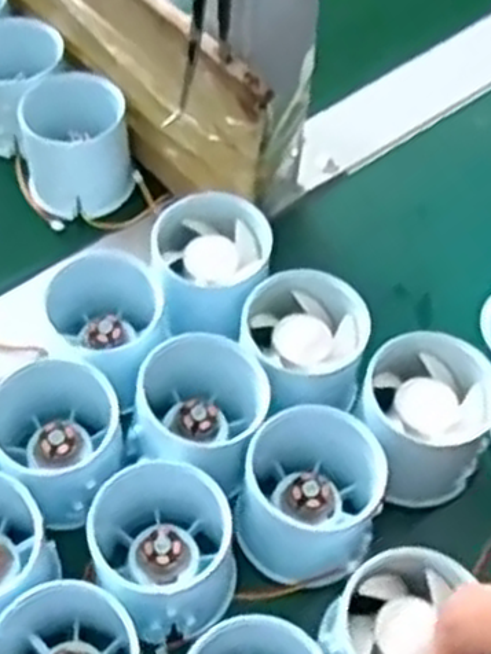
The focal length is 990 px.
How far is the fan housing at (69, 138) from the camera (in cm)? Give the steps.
Endpoints: (72, 71), (72, 221)
Real size ≈ 7.6 cm
Size in pixels = 221 − 71 = 150 px
Distance = focal length × real size ÷ size in pixels = 990 × 7.6 ÷ 150 = 50.2 cm
